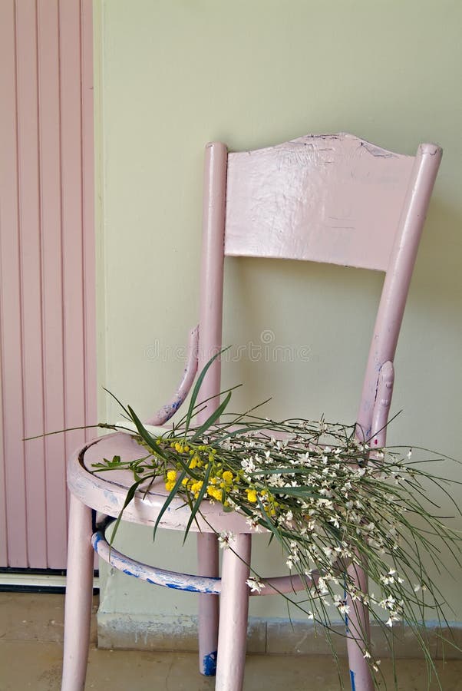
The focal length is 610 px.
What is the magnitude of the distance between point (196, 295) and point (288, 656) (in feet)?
2.54

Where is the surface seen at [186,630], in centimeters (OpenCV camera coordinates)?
(-9, 60, 127)

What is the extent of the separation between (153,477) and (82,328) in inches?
29.4

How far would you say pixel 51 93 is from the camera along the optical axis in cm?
133

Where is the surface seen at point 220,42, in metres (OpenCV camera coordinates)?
(-0.02, -0.55, 1.11)

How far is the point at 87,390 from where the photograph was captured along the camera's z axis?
1426mm

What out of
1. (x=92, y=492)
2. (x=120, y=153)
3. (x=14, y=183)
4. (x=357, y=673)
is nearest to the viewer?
(x=92, y=492)

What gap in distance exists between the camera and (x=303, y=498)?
2.16 ft

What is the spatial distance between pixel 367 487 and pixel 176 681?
2.36 ft

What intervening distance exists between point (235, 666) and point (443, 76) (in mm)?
1023

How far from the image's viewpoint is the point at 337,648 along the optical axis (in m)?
1.27

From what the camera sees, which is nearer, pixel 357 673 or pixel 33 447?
pixel 357 673

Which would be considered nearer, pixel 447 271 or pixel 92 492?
pixel 92 492

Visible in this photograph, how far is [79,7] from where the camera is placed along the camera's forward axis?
130cm

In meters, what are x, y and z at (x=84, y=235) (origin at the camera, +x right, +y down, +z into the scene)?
(-0.33, -0.25, 1.38)

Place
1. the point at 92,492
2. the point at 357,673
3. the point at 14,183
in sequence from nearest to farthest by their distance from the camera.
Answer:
1. the point at 92,492
2. the point at 357,673
3. the point at 14,183

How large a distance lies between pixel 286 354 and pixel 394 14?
0.65 metres

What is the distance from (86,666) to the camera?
2.73 feet

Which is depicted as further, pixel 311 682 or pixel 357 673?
pixel 311 682

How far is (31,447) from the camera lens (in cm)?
146

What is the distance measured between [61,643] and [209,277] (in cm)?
84

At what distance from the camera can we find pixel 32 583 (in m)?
1.48

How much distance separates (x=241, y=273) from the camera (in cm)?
118
